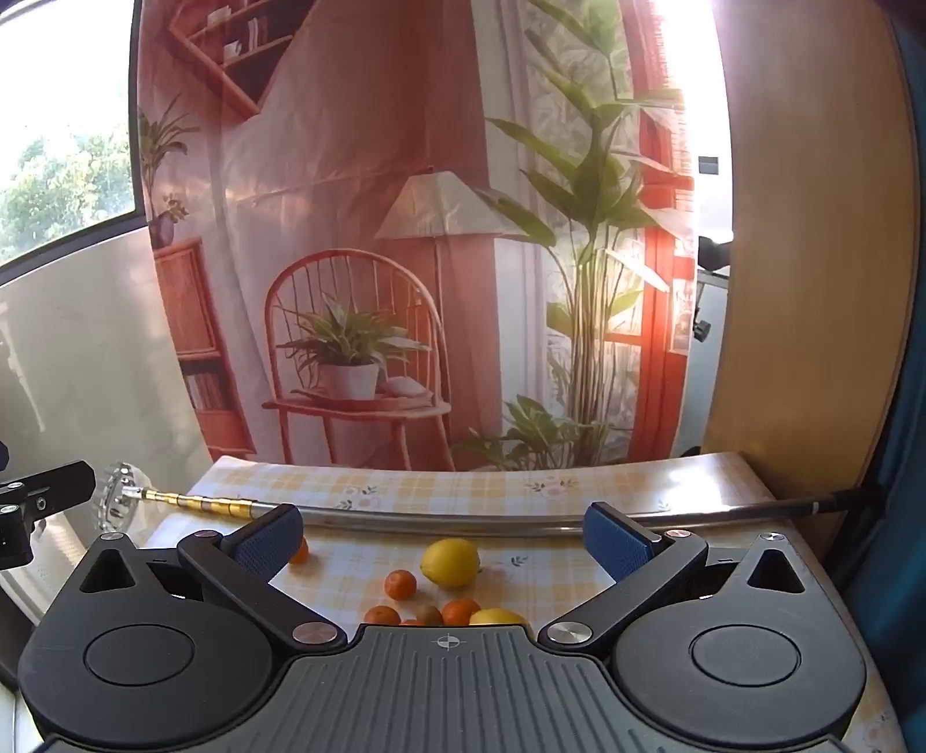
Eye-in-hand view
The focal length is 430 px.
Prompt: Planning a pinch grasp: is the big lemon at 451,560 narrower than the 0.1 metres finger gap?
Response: yes

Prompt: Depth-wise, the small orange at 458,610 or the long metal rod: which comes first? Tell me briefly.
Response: The small orange, by the look of it.

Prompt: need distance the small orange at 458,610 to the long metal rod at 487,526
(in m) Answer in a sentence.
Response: I get 0.135 metres.

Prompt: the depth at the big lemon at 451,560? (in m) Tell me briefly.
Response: Around 0.431 metres.

